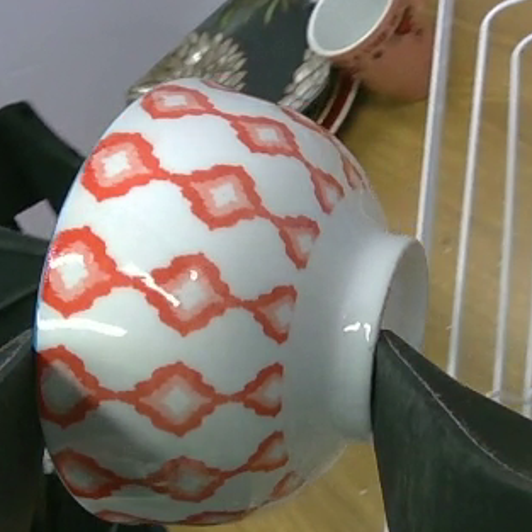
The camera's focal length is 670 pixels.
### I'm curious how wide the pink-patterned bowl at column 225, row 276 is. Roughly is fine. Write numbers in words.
three inches

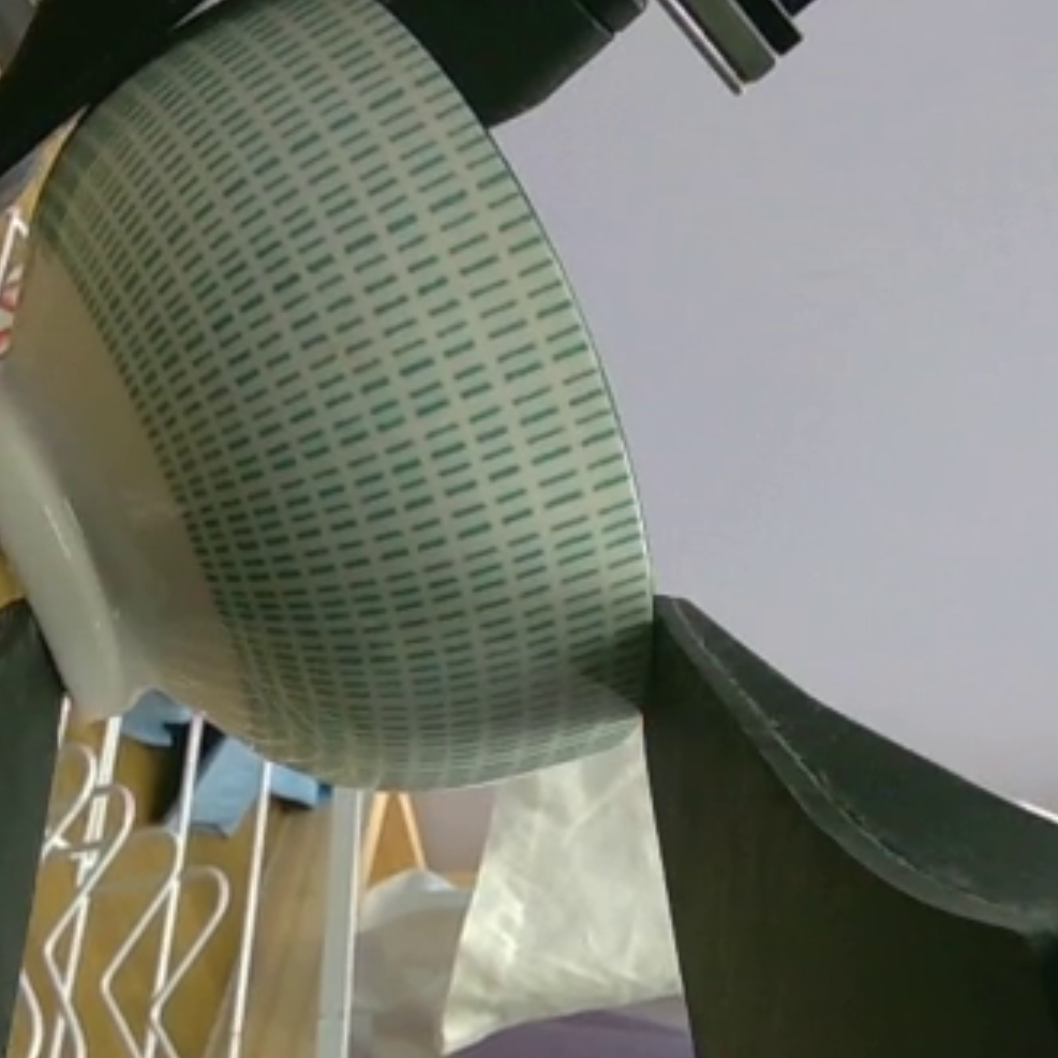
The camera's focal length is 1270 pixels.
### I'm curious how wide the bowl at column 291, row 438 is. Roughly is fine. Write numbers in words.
three inches

